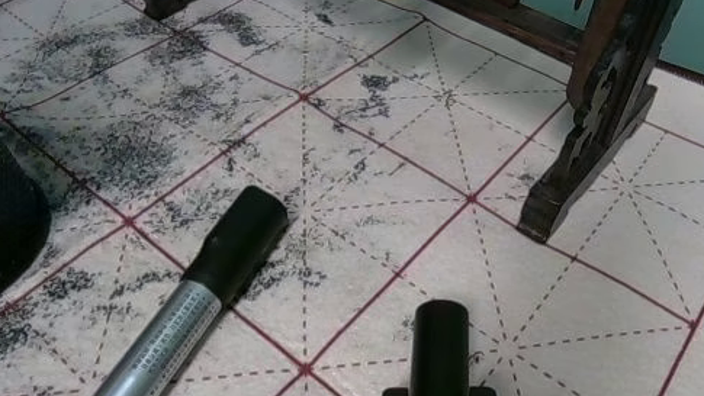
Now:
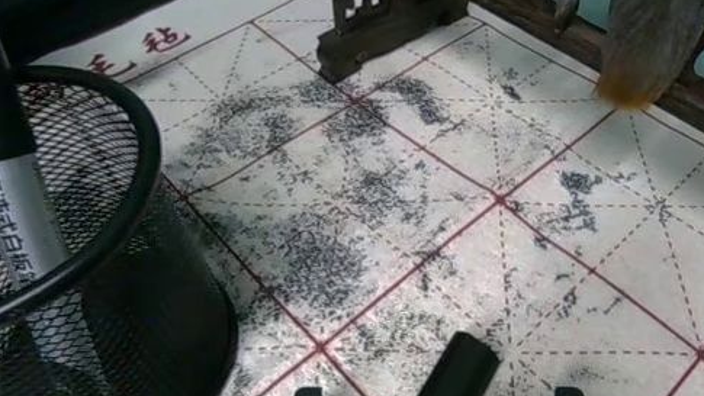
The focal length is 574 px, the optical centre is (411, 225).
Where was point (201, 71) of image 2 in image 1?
[25, 15]
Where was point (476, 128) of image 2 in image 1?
[289, 47]
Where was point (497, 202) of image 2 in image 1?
[300, 99]
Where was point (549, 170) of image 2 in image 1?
[351, 74]
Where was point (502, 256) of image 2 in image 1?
[303, 140]
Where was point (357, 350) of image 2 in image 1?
[164, 221]
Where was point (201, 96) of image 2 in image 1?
[24, 35]
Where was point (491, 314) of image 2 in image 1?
[289, 184]
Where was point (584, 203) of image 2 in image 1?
[380, 97]
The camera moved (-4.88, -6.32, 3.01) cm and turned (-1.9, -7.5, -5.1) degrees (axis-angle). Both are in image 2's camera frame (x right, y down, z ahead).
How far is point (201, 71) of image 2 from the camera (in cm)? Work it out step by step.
Same point in image 1: (25, 15)
Lens distortion: small
Without the rotation = (25, 15) rotated by (1.9, 7.5, 5.1) degrees = (141, -19)
Disparity in y = -19 - 71 = -90 px
Pixels from centre = -19 - 225 = -244 px
Depth = (focal length * move down - pixels from centre * move ahead) / disparity = (574 * (-6.32) - (-244) * 3.01) / (-90) = (-3627.68 - (-734.44)) / (-90) = -2893.24 / (-90) = 32.1 cm
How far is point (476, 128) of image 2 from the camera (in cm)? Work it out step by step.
Same point in image 1: (289, 47)
Lens distortion: small
Without the rotation = (289, 47) rotated by (1.9, 7.5, 5.1) degrees = (382, 22)
Disparity in y = 22 - 128 = -106 px
Pixels from centre = 22 - 225 = -203 px
Depth = (focal length * move down - pixels from centre * move ahead) / disparity = (574 * (-6.32) - (-203) * 3.01) / (-106) = (-3627.68 - (-611.03)) / (-106) = -3016.65 / (-106) = 28.5 cm
